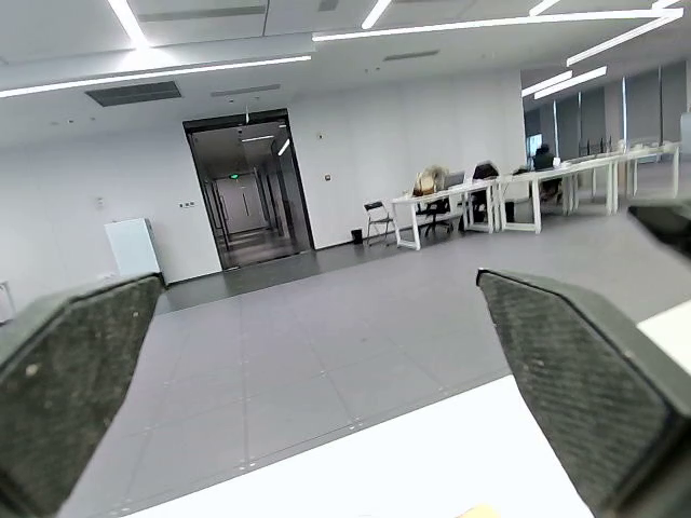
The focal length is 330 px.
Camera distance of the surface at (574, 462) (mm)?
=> 61
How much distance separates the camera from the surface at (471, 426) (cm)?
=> 38.9
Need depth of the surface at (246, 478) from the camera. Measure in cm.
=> 36.8
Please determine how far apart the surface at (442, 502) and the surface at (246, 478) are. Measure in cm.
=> 21.0
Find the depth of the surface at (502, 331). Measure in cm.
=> 8.5
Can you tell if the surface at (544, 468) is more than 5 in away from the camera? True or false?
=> true
